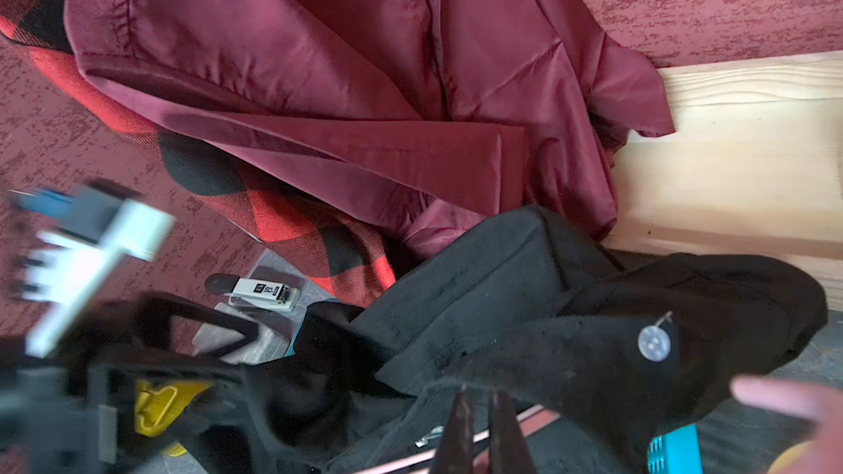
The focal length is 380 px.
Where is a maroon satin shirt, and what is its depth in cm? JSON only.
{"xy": [349, 23], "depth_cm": 28.6}
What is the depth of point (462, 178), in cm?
28.1
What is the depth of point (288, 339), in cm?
53.0
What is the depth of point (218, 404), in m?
0.235
